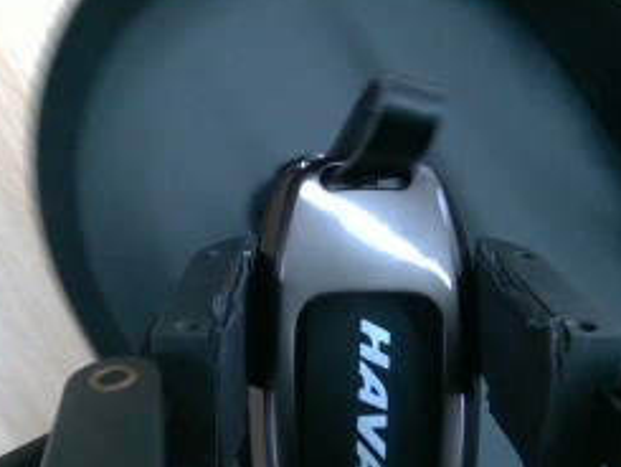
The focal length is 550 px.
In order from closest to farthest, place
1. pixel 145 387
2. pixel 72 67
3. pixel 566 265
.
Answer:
pixel 145 387
pixel 72 67
pixel 566 265

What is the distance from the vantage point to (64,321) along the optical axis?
14.1 cm

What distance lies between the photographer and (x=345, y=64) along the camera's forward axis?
0.16 meters

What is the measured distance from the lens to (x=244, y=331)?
3.35 inches

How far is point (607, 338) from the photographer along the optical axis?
6.6cm

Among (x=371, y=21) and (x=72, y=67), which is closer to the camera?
(x=72, y=67)

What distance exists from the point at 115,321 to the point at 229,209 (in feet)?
0.14

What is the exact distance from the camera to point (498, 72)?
0.536 ft

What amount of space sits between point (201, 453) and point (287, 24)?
0.12m

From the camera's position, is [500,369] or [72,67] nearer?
[500,369]

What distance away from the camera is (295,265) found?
0.08 metres

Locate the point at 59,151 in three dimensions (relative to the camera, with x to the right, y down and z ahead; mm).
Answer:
(-63, -20, 138)

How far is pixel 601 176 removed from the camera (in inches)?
6.41

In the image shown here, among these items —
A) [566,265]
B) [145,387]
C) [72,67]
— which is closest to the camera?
[145,387]

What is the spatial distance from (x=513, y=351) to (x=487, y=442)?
0.09 m

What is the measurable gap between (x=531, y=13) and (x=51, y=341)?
16.3 centimetres

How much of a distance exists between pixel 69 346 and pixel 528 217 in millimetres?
131

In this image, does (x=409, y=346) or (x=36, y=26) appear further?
(x=36, y=26)

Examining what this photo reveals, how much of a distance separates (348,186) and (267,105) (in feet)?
0.26

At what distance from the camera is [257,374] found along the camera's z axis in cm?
8.5

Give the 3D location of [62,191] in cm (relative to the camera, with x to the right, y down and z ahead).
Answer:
(-6.4, -1.1, 14.2)

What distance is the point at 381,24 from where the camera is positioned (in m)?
0.16

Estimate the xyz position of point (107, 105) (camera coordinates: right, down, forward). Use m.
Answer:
(-0.054, -0.034, 0.149)
